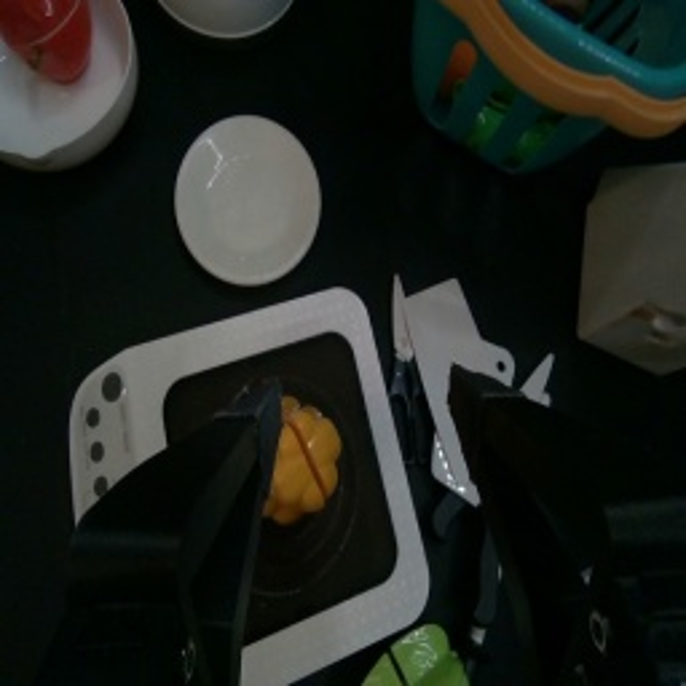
the spot at (443, 387) z distance from camera	12 inches
closest between the spot at (590, 414) and the spot at (668, 116)	the spot at (668, 116)
the spot at (590, 411) observed depth	13 inches
camera-to-spot at (489, 360) distance	12 inches
the spot at (531, 140) behind the spot at (138, 577) (depth)	10 inches
